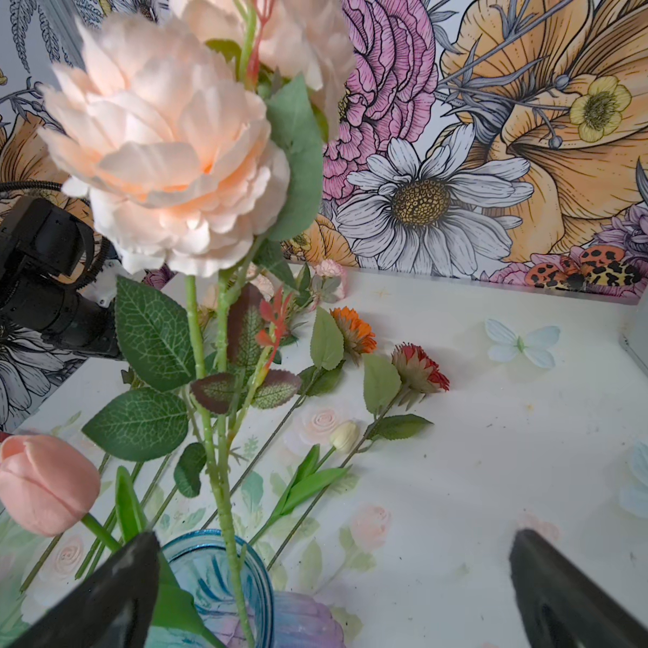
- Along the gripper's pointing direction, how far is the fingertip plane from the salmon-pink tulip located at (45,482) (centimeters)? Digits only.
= 5.1
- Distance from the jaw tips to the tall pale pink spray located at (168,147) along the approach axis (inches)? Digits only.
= 1.8
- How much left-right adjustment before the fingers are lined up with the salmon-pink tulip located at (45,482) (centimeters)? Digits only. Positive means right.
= -12.6
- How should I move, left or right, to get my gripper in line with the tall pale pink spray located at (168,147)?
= left
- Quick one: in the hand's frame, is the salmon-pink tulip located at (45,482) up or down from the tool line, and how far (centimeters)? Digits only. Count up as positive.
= -3.4
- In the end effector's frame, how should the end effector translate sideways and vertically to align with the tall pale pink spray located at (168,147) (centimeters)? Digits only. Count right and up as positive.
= [-4.5, 8.7]
